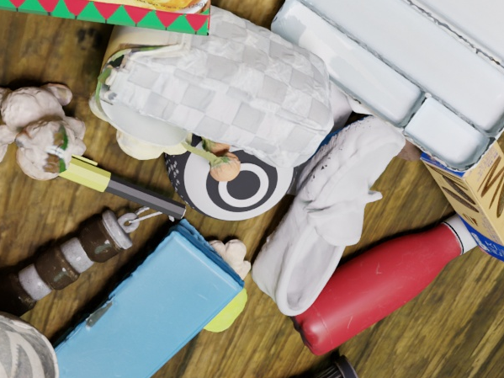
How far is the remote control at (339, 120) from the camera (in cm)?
74.0
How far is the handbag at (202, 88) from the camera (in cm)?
57.9
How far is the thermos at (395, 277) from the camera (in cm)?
86.7
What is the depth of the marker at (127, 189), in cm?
66.7
